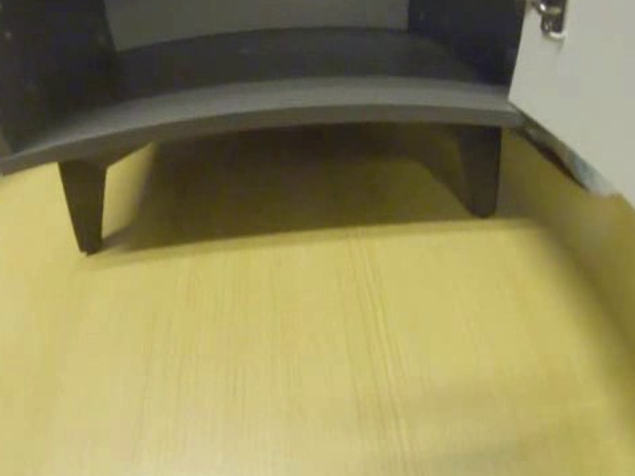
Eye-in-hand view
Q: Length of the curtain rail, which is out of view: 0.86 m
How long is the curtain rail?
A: The curtain rail is 0.86 m long.
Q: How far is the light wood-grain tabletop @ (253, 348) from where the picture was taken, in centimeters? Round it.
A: About 26 centimeters
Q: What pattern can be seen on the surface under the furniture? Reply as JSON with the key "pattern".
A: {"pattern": "wood grain"}
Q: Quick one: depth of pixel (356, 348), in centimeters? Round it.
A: About 25 centimeters
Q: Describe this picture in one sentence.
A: A dark grey cabinet with short tapered legs and an open white door stands on a light wood-grain surface.
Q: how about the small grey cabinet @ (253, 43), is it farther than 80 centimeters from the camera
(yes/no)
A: No
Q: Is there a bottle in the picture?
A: No, there isn't.
